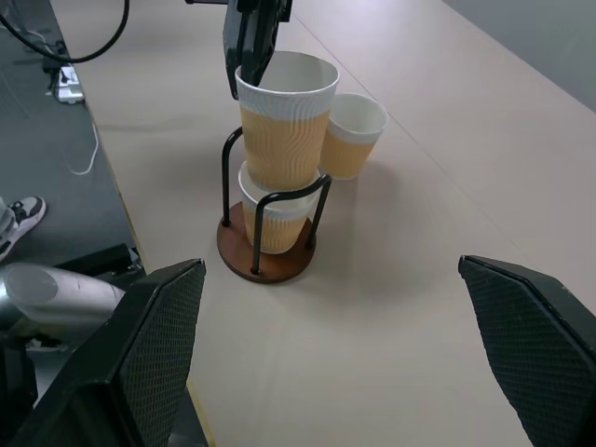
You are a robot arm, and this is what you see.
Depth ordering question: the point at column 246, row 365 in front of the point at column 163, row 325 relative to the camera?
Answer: no
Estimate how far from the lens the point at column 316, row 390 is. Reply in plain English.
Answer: Looks like 31.8 centimetres.
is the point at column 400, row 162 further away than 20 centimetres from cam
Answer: yes
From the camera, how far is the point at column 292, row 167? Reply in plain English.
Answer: Close to 27.7 centimetres.
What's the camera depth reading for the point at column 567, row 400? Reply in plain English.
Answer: That's 6.3 centimetres.
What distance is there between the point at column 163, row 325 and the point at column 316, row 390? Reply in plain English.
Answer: They're about 27.9 centimetres apart.
